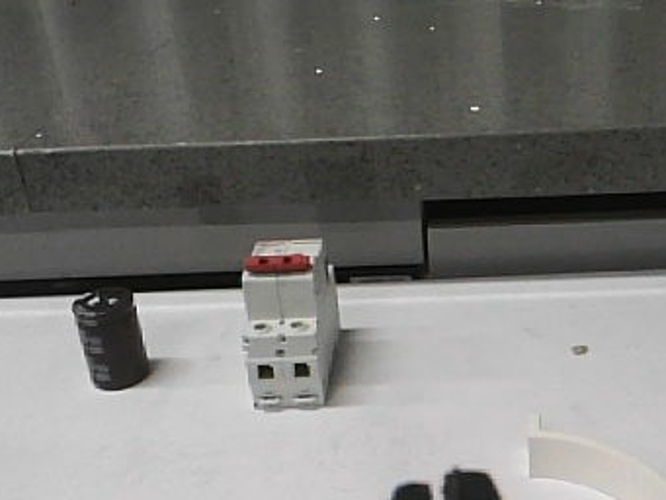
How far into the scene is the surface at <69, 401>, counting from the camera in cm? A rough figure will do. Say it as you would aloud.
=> fifty-one centimetres
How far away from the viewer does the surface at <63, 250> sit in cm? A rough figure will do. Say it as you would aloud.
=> sixty-three centimetres
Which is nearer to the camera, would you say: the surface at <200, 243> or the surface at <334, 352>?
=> the surface at <334, 352>
